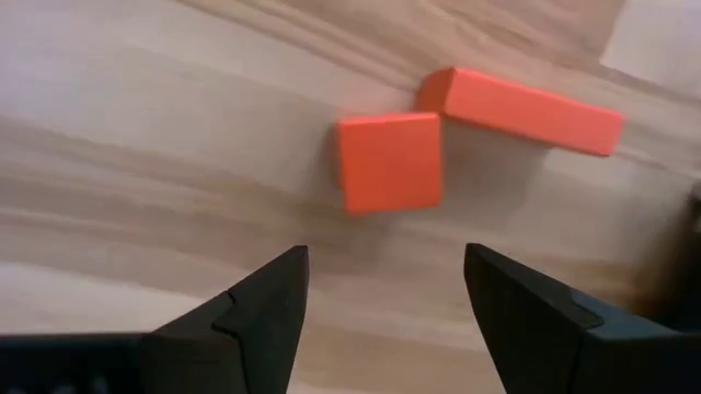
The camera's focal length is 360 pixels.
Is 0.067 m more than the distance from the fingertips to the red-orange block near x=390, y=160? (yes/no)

Yes.

